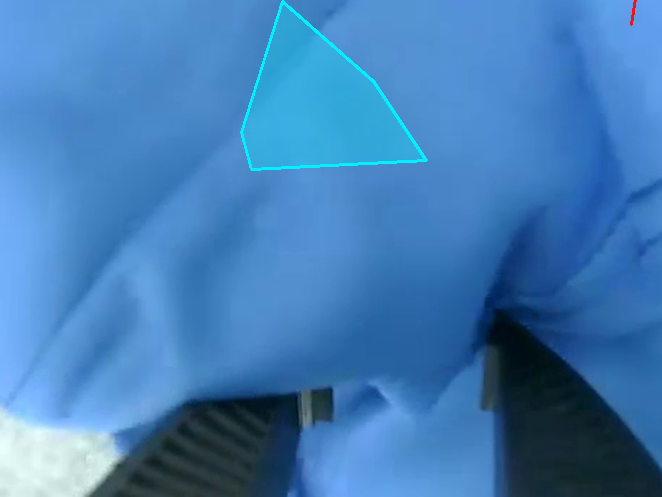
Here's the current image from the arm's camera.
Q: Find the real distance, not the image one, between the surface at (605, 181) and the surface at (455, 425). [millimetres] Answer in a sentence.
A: The actual distance between the surface at (605, 181) and the surface at (455, 425) is close to 56mm.
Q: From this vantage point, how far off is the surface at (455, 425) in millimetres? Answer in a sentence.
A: Measured from the camera, the surface at (455, 425) is 129mm away.
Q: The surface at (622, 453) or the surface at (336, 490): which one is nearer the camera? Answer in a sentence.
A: Looking at the surface at (622, 453) and the surface at (336, 490), what sits nearer the lens is the surface at (622, 453).
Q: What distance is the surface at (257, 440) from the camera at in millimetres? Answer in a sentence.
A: The z-distance from the camera to the surface at (257, 440) is 99mm.
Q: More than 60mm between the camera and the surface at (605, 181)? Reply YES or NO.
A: YES
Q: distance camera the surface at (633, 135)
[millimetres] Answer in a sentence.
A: In this image, the depth of the surface at (633, 135) is roughly 102mm.
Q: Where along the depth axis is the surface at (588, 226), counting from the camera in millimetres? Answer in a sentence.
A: The estimated depth of the surface at (588, 226) from the camera is 106mm.
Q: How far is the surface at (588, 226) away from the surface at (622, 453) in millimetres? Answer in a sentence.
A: The surface at (588, 226) and the surface at (622, 453) are 37mm apart.
